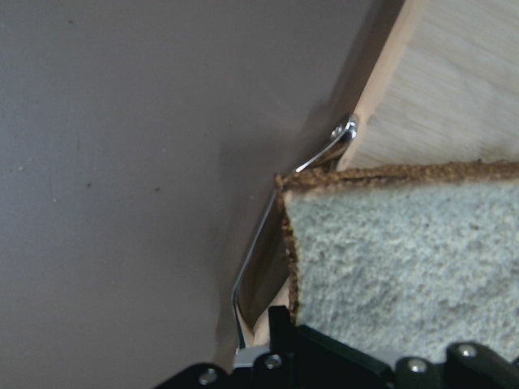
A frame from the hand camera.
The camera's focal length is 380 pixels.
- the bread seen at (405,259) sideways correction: right by 40 mm
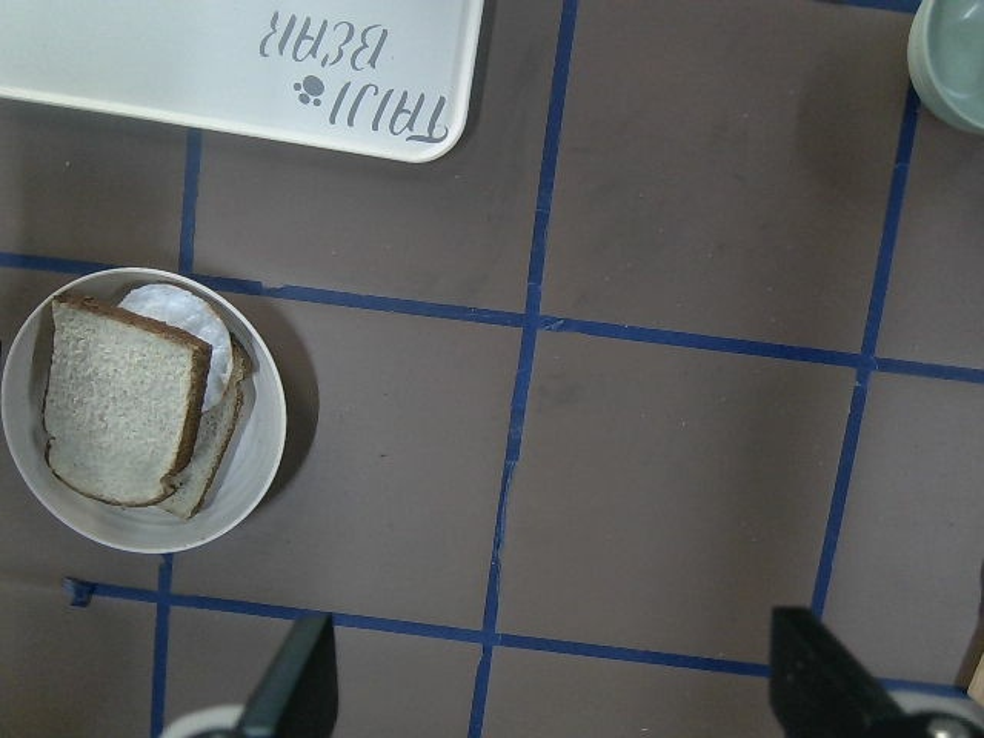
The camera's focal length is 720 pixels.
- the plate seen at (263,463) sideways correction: left by 174 mm
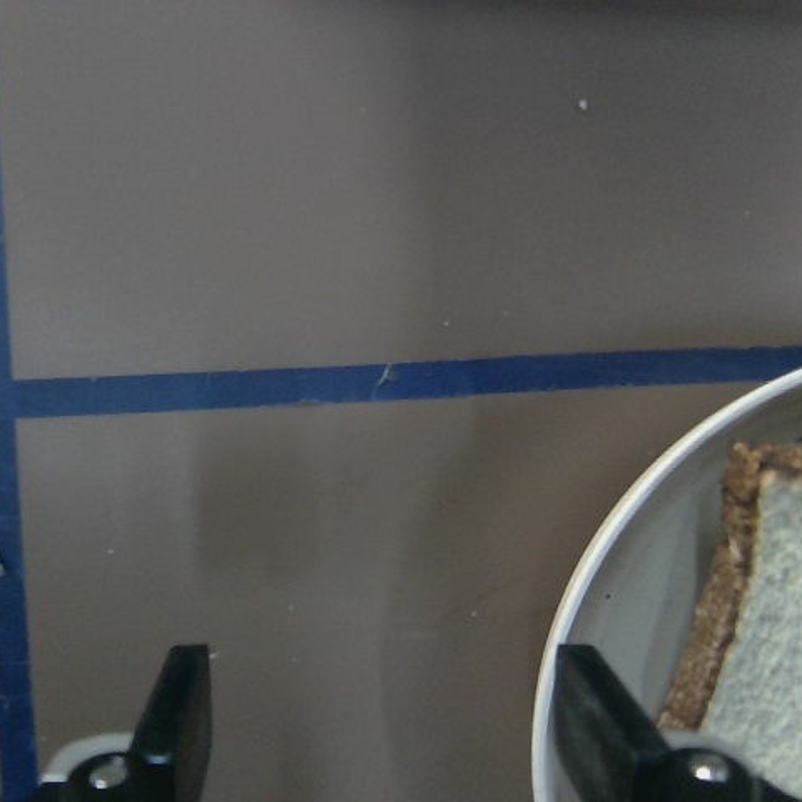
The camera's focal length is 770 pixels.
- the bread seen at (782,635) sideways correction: right by 99 mm
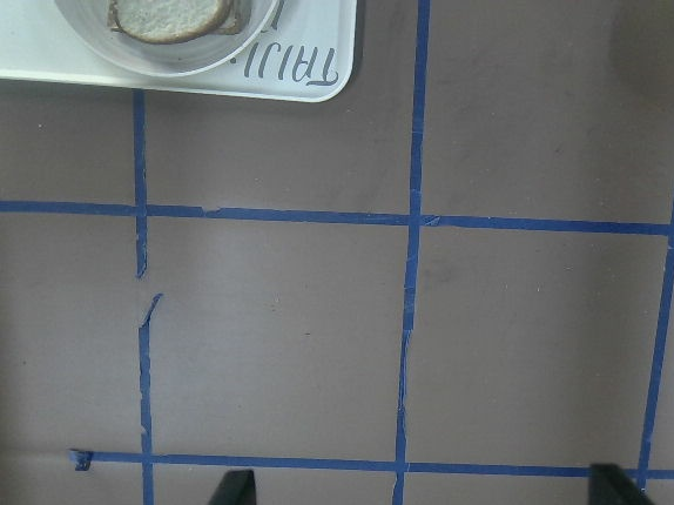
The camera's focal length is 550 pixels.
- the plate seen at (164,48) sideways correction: left by 193 mm
